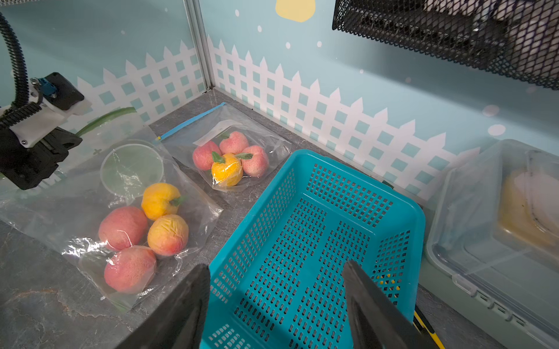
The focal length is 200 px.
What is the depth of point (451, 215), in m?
0.325
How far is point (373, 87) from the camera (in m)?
0.449
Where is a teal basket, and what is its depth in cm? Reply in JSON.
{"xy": [302, 229], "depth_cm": 43.1}
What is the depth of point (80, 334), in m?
0.312
